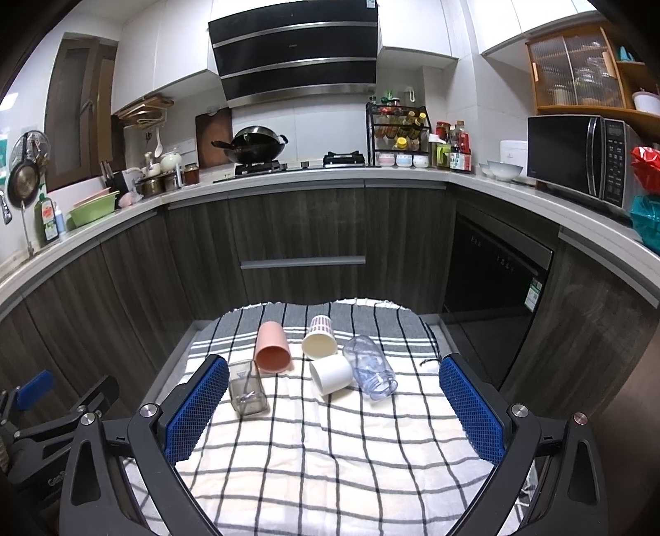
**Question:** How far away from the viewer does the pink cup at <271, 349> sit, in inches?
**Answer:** I'd estimate 19.8 in.

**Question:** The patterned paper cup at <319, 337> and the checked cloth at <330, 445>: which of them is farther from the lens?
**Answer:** The patterned paper cup lies farther out.

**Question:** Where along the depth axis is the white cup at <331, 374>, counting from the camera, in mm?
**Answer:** 424 mm.

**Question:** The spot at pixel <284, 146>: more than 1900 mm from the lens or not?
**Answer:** no

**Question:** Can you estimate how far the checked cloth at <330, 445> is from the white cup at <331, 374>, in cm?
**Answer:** approx 12.7 cm

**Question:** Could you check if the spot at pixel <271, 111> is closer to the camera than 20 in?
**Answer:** no

